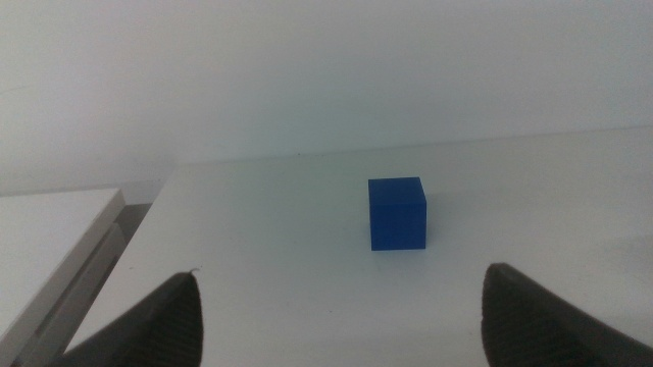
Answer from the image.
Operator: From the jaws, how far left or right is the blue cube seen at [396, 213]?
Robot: right by 2.3 inches
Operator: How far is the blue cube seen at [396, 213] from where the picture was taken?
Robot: 15.9 inches
